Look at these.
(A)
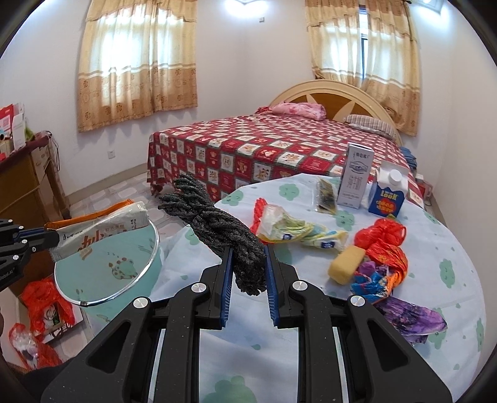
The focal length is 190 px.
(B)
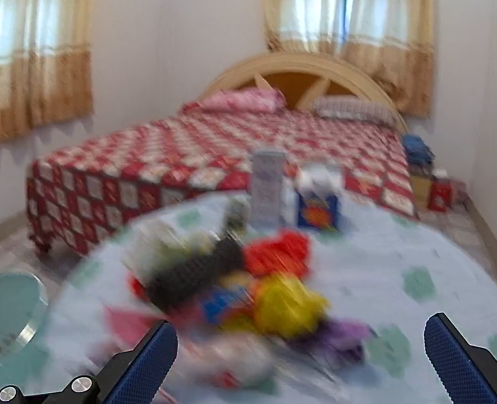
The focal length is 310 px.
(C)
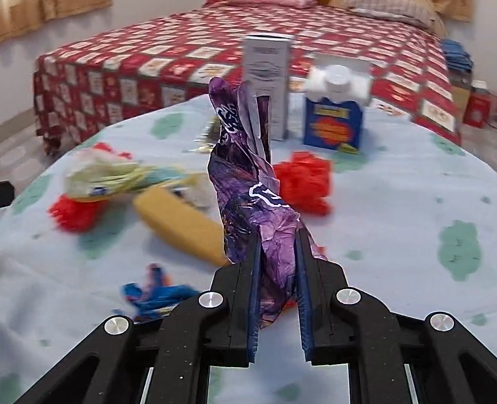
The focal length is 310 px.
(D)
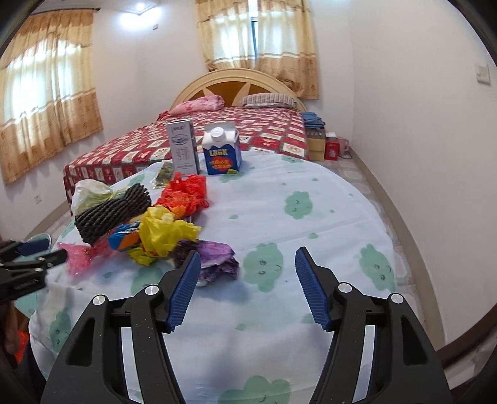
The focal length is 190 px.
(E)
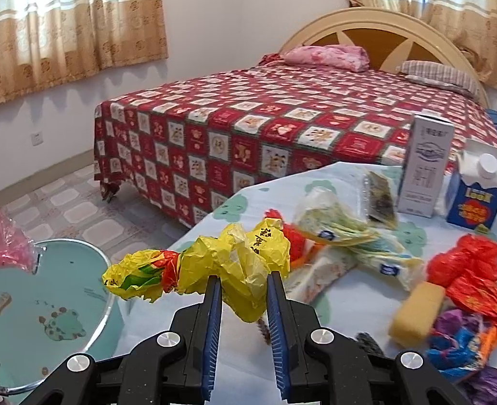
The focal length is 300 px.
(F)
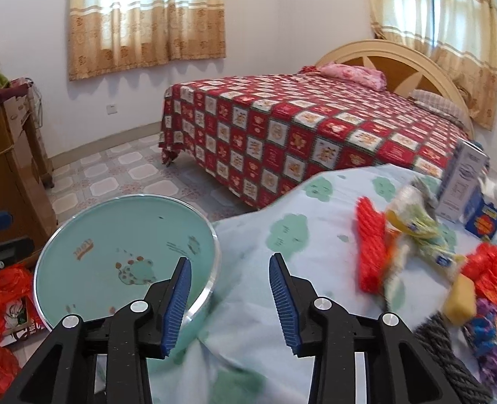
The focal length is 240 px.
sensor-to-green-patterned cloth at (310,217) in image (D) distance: 261mm.
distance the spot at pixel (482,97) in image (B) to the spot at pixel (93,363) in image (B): 2853mm.
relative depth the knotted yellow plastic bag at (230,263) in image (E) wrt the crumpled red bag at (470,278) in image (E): -90mm.
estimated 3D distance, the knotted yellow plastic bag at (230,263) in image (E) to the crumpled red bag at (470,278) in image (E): 228mm.
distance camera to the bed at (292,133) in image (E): 670mm.
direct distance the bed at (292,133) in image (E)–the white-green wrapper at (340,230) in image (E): 453mm.
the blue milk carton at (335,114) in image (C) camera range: 334mm.
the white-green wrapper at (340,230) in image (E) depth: 257mm.
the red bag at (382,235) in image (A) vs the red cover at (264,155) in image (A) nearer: The red bag.
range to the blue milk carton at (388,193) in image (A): 310mm.
